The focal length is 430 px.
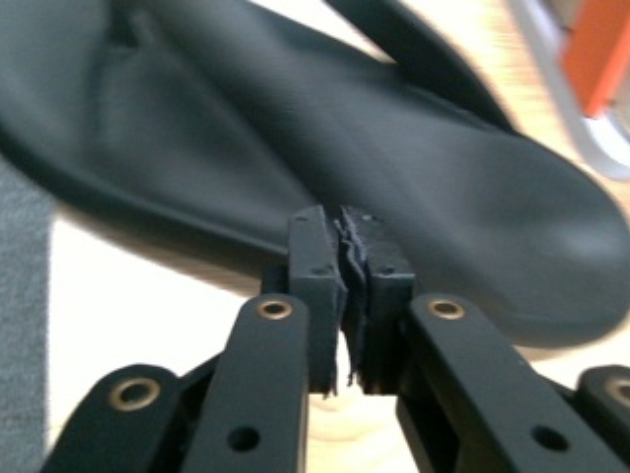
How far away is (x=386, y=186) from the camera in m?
0.145

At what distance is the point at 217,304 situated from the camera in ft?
0.496

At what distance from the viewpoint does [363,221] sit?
0.314ft

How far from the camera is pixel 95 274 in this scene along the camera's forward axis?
0.467ft

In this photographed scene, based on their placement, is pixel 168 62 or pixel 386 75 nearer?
pixel 168 62

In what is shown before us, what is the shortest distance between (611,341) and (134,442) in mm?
215

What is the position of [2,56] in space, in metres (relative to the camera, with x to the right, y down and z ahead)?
(-0.111, -0.064, 0.144)

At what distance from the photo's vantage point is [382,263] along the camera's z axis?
0.081 metres

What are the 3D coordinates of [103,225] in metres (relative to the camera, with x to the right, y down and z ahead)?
(-0.076, -0.004, 0.149)

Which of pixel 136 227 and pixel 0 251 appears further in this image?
pixel 0 251

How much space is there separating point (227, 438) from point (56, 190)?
5.00 inches

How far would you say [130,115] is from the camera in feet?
0.511

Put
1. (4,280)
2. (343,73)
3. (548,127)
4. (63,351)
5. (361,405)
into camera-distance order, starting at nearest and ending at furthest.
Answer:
(63,351)
(361,405)
(343,73)
(548,127)
(4,280)

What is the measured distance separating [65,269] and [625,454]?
151mm

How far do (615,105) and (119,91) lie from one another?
0.810ft

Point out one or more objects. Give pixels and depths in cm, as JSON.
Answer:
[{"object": "black slipper", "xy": [384, 127], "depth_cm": 19.2}]

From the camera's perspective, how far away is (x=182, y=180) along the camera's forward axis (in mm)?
149

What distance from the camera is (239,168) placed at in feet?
0.516
